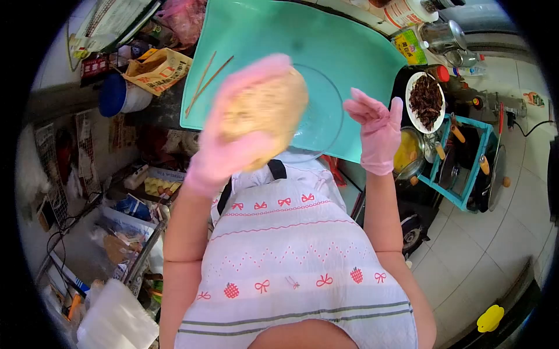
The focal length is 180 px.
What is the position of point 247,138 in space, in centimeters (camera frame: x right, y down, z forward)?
(-3.6, -3.6, 14.5)

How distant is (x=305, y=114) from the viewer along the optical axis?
0.54m

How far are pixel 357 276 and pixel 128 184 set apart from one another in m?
0.96

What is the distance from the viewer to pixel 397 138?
0.807 ft

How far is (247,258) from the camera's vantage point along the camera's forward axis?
0.20 meters

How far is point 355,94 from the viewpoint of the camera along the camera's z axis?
0.850 ft

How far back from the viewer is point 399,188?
624 millimetres

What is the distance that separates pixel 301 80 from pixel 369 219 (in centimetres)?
29.2

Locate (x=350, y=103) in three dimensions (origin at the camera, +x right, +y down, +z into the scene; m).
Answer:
(0.103, -0.133, 0.273)

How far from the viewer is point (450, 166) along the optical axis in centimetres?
55.1

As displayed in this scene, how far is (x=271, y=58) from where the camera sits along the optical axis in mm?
131

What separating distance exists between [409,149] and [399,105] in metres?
0.45

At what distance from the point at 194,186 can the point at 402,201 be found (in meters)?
0.79

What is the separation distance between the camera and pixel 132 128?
2.419ft

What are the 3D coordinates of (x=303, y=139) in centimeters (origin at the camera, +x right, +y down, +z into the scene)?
(4.1, -12.9, 54.0)

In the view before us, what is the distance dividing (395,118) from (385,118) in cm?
2.5

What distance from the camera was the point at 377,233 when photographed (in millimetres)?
311

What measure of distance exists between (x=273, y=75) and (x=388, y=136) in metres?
0.20
